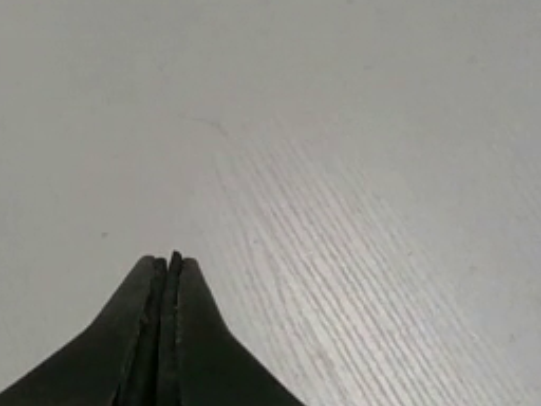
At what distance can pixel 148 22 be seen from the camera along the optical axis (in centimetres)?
43.7

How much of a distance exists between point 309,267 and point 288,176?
0.047 metres

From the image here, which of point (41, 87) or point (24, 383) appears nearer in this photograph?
point (24, 383)

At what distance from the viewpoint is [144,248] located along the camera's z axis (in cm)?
39.0

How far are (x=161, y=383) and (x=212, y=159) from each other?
0.320 meters

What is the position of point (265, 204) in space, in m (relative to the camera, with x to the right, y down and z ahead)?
(-0.003, 0.000, 0.400)

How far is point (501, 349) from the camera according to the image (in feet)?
1.237

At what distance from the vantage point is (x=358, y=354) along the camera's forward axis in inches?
14.75

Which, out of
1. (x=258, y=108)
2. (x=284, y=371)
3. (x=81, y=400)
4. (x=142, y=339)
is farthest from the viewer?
(x=258, y=108)

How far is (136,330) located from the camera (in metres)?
0.106

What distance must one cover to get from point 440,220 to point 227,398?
32.5cm

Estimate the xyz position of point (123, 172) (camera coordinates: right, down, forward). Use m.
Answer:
(-0.073, -0.015, 0.404)

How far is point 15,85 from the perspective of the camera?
42.1 centimetres

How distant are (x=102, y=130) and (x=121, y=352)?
326 millimetres

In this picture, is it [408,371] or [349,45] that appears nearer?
[408,371]

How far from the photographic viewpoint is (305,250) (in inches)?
15.42

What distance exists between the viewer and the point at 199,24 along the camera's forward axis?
43.7 centimetres

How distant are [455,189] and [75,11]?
0.219 meters

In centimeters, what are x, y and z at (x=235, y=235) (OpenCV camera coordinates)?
(-1.7, 1.5, 39.4)

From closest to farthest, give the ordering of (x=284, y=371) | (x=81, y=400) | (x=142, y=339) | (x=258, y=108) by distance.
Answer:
1. (x=81, y=400)
2. (x=142, y=339)
3. (x=284, y=371)
4. (x=258, y=108)

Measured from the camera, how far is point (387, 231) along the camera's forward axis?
396 mm

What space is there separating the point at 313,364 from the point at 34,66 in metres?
0.209

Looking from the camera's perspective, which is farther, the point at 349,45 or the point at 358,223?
the point at 349,45
